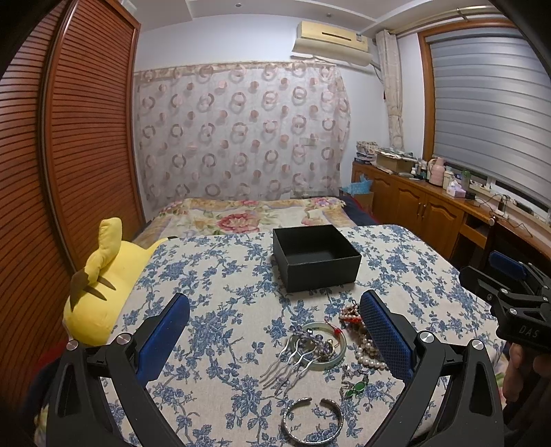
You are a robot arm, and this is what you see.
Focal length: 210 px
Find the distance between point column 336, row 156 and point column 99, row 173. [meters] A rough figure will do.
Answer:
About 2.20m, straight-line.
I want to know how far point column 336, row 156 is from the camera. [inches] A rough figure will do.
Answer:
It's about 87in away.
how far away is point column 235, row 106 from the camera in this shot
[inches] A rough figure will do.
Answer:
Around 72in.
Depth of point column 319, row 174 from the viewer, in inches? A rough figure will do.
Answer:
I'd say 89in.
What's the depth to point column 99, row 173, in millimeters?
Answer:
Its depth is about 708mm.
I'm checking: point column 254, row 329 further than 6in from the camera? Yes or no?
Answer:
yes
